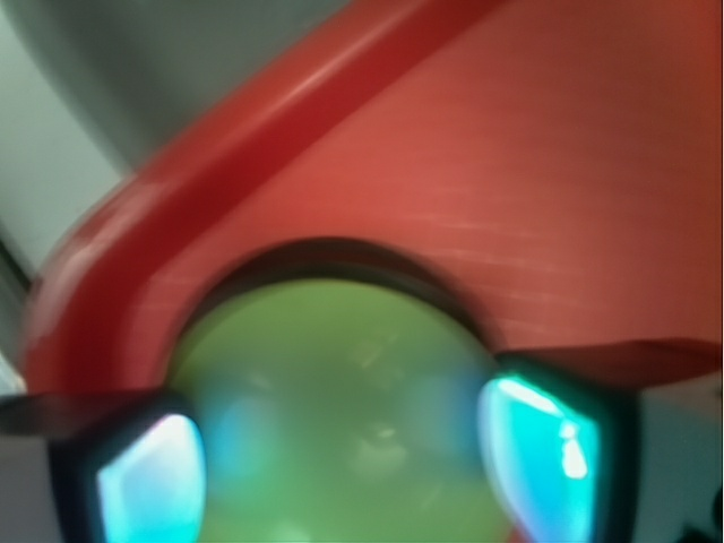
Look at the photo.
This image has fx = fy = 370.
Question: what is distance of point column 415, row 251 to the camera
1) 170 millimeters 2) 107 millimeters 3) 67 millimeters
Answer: 2

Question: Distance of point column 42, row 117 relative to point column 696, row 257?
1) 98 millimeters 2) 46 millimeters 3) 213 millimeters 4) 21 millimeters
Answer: 3

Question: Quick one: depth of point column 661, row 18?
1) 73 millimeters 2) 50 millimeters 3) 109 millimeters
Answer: 3

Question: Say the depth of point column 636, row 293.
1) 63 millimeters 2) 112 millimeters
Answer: 2

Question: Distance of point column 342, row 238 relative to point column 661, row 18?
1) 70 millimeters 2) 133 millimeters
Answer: 2

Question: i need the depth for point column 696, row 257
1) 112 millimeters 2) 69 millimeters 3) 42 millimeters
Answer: 1

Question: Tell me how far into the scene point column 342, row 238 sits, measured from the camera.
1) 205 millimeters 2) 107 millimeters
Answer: 2

